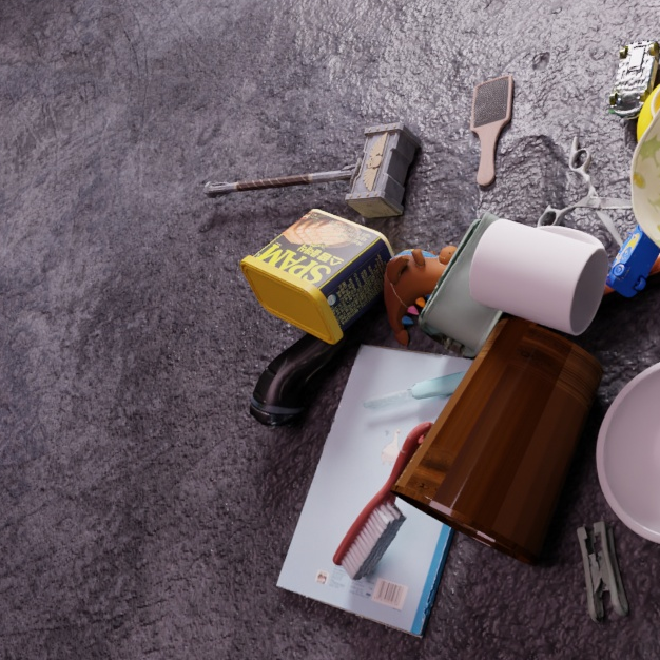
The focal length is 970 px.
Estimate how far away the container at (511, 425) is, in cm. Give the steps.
Opposite edges: (559, 333), (459, 531)
Physical size across the view ≈ 18.4 cm
Size in pixels = √((559 − 459)² + (531 − 333)²) = 222 px
Distance = focal length × physical size ÷ size in pixels = 970 × 18.4 ÷ 222 = 80.4 cm
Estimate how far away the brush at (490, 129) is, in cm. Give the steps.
Opposite edges: (495, 78), (484, 187)
Physical size across the view ≈ 11.8 cm
Size in pixels = √((495 − 484)² + (187 − 78)²) = 110 px
Distance = focal length × physical size ÷ size in pixels = 970 × 11.8 ÷ 110 = 104.1 cm
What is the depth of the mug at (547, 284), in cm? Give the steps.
Opposite edges: (475, 250), (603, 292)
Physical size across the view ≈ 11.3 cm
Size in pixels = √((603 − 475)² + (292 − 250)²) = 135 px
Distance = focal length × physical size ÷ size in pixels = 970 × 11.3 ÷ 135 = 81.2 cm
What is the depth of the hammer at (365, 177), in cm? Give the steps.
Opposite edges: (204, 185), (406, 184)
Physical size across the view ≈ 24.0 cm
Size in pixels = √((406 − 204)² + (185 − 184)²) = 202 px
Distance = focal length × physical size ÷ size in pixels = 970 × 24.0 ÷ 202 = 115.2 cm
